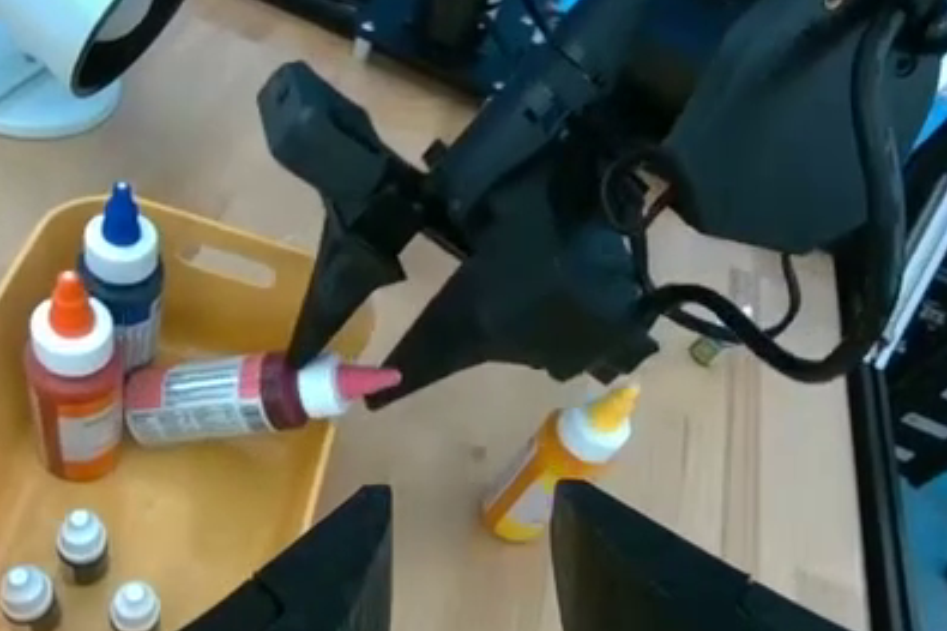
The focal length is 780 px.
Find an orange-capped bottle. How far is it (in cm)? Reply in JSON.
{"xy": [73, 368], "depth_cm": 27.5}
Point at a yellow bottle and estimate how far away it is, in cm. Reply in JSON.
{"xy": [578, 440], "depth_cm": 34.0}
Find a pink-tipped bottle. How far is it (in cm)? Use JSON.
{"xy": [243, 394], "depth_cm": 32.1}
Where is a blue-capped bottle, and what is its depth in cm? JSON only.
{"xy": [121, 238], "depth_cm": 29.1}
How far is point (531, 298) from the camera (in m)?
0.253
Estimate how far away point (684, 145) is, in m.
0.197
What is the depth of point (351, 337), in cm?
35.7
